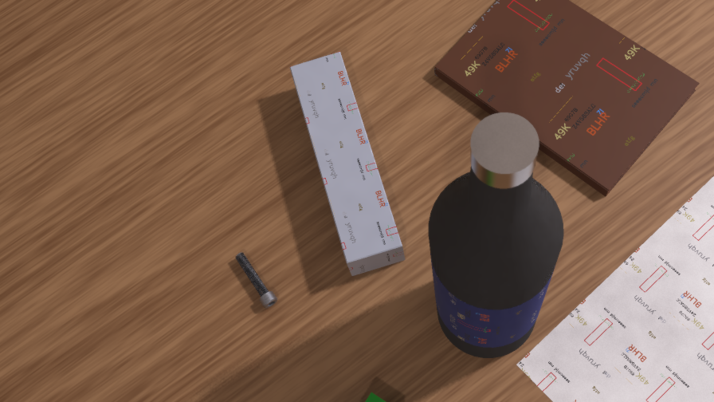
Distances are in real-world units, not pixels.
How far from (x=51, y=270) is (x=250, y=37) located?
0.872 feet

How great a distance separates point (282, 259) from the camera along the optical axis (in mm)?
689

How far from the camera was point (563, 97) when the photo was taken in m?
0.698

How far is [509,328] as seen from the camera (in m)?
0.554

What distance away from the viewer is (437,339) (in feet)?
2.137

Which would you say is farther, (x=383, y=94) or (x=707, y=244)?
(x=383, y=94)

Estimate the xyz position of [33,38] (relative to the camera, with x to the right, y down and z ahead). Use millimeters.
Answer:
(-302, -151, 796)

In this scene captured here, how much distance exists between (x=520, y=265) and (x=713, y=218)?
280 mm

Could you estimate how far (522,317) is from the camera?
1.765ft

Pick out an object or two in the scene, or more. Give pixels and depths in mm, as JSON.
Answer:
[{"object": "bottle", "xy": [494, 242], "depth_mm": 440}, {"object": "bolt", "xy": [256, 281], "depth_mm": 675}, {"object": "book", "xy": [568, 84], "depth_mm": 702}, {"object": "box", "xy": [347, 165], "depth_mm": 673}]

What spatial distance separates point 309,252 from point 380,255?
0.068m

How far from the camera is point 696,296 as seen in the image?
64.1 cm

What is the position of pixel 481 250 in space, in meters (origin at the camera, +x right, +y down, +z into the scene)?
(0.065, 0.026, 0.448)

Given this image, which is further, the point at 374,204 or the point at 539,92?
the point at 539,92

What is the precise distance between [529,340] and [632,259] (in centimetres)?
10.2

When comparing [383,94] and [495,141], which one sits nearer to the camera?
[495,141]

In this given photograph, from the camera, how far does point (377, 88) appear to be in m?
0.736

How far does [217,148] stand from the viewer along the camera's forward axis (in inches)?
28.83
